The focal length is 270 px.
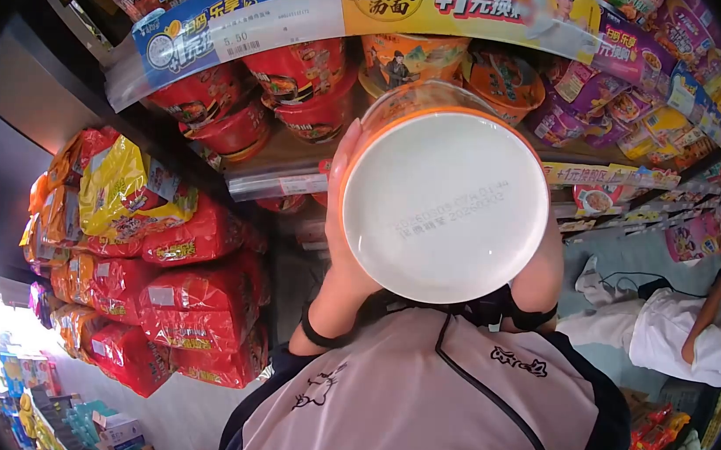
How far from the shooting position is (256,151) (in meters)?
0.40

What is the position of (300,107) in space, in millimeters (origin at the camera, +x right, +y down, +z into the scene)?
(-70, -138, 290)

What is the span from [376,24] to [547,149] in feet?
1.27

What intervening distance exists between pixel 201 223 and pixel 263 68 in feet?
0.91

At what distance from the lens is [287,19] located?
135mm

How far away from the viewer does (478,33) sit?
140mm

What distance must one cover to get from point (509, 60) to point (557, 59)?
7.8 centimetres

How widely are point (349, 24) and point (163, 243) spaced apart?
46.2cm

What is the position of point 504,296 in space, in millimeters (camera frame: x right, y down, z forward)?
(186, 92, 305)

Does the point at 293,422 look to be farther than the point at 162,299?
No

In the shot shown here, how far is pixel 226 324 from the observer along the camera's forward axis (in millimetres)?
363

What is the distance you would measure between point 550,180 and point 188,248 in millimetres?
633

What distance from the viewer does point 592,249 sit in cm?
122.9

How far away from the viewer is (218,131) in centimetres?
30.5

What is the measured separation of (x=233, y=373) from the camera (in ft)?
1.38

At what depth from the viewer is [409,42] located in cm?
19.4

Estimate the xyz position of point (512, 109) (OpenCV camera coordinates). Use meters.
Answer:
(0.203, -0.156, 0.296)

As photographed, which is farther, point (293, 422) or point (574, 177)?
point (574, 177)

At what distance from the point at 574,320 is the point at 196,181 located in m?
1.46

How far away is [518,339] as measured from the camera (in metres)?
0.24
